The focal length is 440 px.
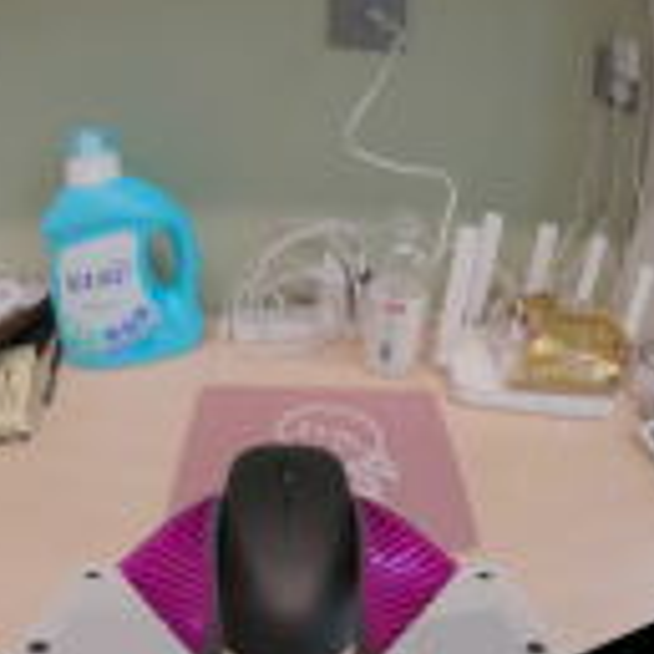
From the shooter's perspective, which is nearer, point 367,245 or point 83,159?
point 83,159

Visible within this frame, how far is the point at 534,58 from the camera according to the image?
0.449m

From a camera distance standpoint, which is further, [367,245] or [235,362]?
[367,245]

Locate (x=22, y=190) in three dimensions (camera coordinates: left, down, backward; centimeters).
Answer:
(41.6, -19.6, -48.8)

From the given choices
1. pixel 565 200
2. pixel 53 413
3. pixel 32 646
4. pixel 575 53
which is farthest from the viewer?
pixel 565 200

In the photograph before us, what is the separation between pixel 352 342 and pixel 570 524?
0.346m

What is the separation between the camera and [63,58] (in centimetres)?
40.6

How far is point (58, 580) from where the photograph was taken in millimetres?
254

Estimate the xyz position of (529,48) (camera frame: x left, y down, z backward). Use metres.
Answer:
(-0.272, -0.359, -0.442)

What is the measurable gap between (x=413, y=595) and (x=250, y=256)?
522 millimetres

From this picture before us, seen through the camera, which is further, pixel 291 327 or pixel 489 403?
pixel 291 327

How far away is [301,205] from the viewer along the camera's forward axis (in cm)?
54.3

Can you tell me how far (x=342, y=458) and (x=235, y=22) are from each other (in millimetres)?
491

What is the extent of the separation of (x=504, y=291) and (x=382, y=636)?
57.5cm

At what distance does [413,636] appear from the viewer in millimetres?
74

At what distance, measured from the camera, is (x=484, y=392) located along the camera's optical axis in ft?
1.512

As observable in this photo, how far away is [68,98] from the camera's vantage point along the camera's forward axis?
0.436 metres

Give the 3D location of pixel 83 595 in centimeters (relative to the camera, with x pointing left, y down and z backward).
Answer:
(5.5, 6.2, -7.7)

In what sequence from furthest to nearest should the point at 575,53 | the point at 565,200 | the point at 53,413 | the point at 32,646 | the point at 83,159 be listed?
the point at 565,200 → the point at 575,53 → the point at 53,413 → the point at 83,159 → the point at 32,646

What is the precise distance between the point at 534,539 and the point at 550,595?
0.194 ft

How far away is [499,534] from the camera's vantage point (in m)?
0.333

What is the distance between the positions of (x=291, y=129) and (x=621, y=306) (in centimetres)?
57.7

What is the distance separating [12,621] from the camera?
0.210 meters
